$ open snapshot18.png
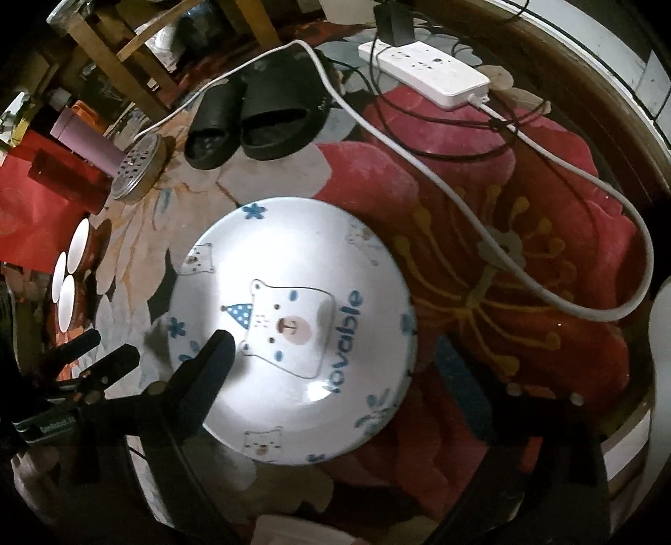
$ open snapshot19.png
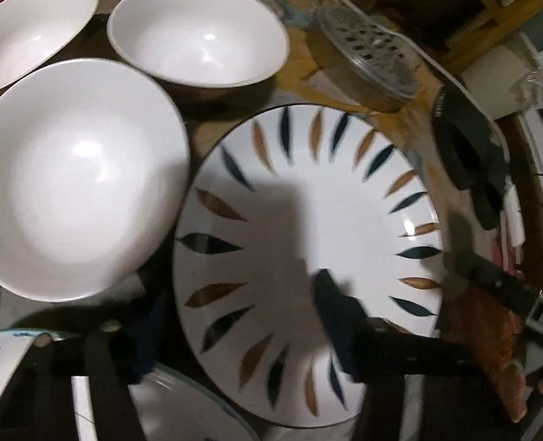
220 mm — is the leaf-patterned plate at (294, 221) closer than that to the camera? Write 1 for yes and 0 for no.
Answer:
1
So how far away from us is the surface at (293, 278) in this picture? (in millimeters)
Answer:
159 mm
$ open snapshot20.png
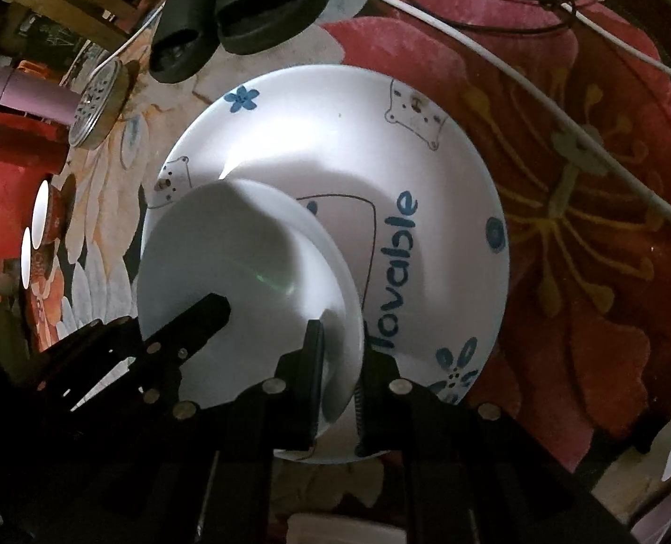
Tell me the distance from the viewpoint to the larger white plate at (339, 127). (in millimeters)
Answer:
126 mm
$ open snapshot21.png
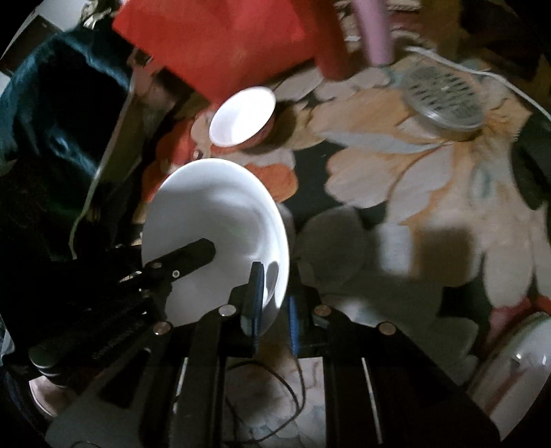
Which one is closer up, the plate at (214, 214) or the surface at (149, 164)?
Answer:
the plate at (214, 214)
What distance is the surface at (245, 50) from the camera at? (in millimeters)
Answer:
267 mm
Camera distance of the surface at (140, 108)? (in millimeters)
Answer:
426 mm
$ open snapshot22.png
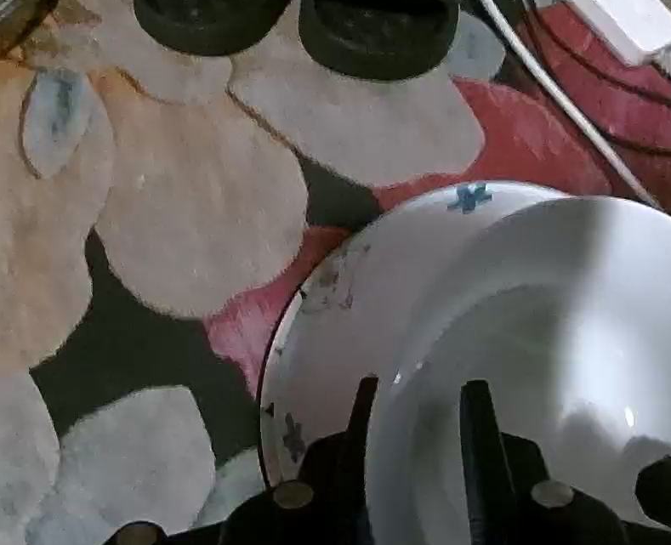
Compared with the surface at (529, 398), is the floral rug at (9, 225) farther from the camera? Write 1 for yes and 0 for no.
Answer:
1
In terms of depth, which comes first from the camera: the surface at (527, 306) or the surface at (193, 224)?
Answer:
the surface at (527, 306)
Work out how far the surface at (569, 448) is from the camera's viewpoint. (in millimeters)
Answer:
137 mm
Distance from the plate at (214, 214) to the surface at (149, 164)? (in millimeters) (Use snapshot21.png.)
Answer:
425 mm
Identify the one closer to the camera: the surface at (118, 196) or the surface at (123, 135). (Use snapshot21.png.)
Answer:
the surface at (123, 135)
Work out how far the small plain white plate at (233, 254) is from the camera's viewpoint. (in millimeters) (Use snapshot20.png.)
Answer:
135 mm
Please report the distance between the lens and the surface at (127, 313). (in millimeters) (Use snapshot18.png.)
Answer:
276 mm
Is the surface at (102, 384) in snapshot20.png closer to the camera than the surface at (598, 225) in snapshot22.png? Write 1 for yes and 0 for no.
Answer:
0
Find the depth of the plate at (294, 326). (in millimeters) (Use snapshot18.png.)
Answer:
181 mm
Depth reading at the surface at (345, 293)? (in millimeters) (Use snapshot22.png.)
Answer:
204 mm
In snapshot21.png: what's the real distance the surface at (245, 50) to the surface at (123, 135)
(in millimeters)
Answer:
362 mm
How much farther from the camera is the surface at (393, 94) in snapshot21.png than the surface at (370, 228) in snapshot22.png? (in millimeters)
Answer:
51 mm
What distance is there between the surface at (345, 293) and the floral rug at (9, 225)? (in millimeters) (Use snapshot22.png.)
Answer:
181 mm
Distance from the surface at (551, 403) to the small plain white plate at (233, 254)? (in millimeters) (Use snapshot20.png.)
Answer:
202 mm
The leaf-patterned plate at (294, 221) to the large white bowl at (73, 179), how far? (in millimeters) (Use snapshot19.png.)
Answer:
131 mm
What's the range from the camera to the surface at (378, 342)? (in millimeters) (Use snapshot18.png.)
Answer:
151 mm
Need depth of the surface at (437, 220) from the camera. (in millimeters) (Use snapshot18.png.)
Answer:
207 mm
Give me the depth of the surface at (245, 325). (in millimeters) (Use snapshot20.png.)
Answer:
142 mm
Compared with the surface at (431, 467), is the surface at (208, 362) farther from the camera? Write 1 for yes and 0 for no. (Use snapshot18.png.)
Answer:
0
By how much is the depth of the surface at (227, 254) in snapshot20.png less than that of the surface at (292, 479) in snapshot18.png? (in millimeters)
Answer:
36 mm
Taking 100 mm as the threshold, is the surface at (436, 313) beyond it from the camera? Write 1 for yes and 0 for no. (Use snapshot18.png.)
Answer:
1
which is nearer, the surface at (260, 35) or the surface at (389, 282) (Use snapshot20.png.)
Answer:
the surface at (389, 282)
